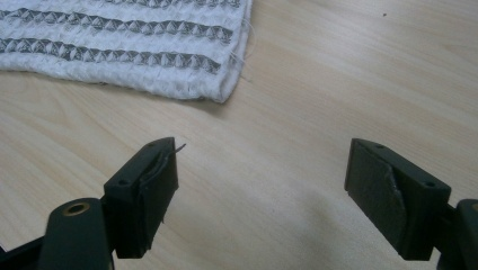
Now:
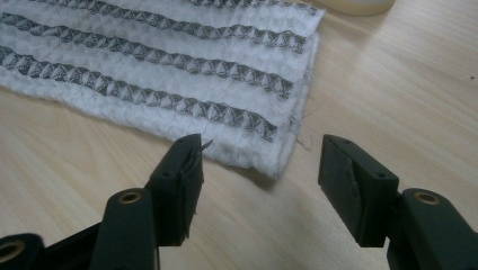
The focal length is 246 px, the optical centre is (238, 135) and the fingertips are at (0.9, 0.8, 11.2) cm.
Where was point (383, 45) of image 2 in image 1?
out of view
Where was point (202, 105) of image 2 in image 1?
[156, 56]
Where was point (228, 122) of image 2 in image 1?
[178, 65]
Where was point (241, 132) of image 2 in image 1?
[190, 70]
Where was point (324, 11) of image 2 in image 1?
out of view
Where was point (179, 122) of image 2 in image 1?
[136, 69]
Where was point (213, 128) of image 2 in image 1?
[166, 71]
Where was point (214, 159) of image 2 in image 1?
[170, 97]
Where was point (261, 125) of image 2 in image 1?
[206, 63]
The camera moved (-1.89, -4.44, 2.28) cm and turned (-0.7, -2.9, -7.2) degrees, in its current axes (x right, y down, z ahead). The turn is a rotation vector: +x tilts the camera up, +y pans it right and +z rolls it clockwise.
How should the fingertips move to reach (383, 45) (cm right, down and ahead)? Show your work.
Same point in image 1: out of view, so can't triangulate
Estimated depth ~ 17.7 cm
Right of the camera ~ 10.6 cm
Down from the camera ~ -6.6 cm
From the fingertips = (right, down, depth) - fingertips = (10.6, -6.6, 17.7) - (0.9, 0.8, 11.2) = (9.7, -7.4, 6.5) cm
Between the fingers? no
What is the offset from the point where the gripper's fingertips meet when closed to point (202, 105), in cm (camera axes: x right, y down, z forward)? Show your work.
Same point in image 1: (156, 56)
Lens distortion: small
Corrected for the turn = (156, 56) rotated by (0.7, 2.9, 7.2) degrees = (180, 45)
Disparity in y = 45 - 105 = -60 px
Pixels from centre = 45 - 135 = -90 px
Depth = (focal length * move down - pixels from centre * move ahead) / disparity = (246 * (-4.44) - (-90) * 2.28) / (-60) = (-1092.24 - (-205.2)) / (-60) = -887.04 / (-60) = 14.8 cm
Right of the camera = (x - centre x) * depth / focal length = (202 - 238) * 14.8 / 246 = -2.2 cm
Down from the camera = (y - centre y) * depth / focal length = (105 - 135) * 14.8 / 246 = -1.8 cm
From the fingertips = (right, down, depth) - fingertips = (-2.2, -1.8, 14.8) - (0.9, 0.8, 11.2) = (-3.1, -2.6, 3.6) cm
Between the fingers? no
